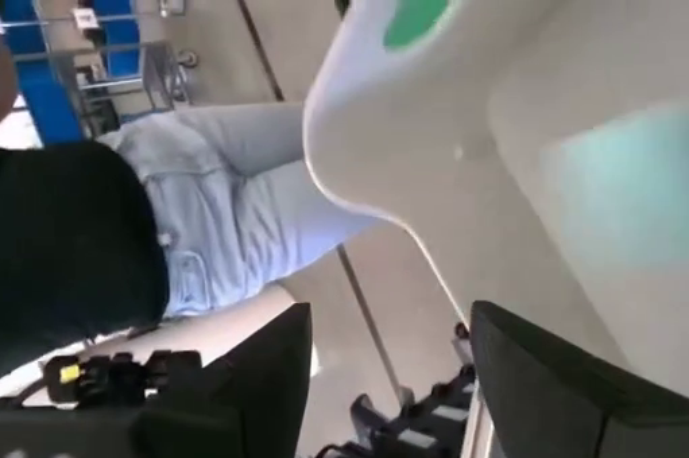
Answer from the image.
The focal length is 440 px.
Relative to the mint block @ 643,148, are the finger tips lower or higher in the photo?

lower

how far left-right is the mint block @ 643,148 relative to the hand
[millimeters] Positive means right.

83

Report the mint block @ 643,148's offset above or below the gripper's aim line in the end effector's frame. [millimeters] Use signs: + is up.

36

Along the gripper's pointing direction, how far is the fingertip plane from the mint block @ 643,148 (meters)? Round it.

0.04

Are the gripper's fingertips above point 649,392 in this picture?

yes

